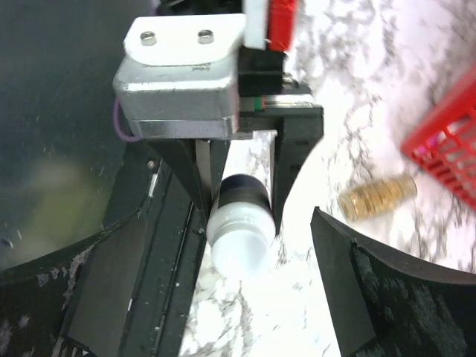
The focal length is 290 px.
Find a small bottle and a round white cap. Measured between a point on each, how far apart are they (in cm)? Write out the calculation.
Small bottle: at (377, 197), depth ~ 38.4 cm
Round white cap: at (240, 251), depth ~ 18.8 cm
Difference in the image plane ~ 18.3 cm
Depth difference = 38.4 - 18.8 = 19.6 cm
Distance = sqrt(difference in the image plane**2 + depth difference**2) = sqrt(18.3**2 + 19.6**2) = 26.8 cm
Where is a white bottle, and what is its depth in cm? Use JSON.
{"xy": [240, 227], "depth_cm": 18.7}
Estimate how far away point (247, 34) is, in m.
0.092
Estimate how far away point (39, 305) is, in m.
0.070
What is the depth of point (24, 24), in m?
0.525
